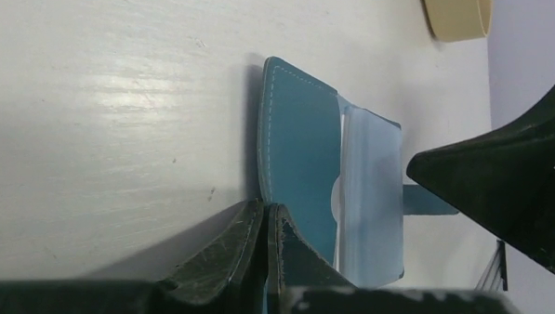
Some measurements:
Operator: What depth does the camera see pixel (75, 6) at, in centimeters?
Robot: around 10 cm
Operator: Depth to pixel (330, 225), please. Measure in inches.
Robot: around 7 in
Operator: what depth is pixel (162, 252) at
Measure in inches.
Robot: around 5 in
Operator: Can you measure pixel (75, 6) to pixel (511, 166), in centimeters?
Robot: around 21 cm
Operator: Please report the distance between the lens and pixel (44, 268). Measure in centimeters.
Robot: around 9 cm
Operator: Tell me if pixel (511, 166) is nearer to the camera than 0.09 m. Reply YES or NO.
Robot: NO
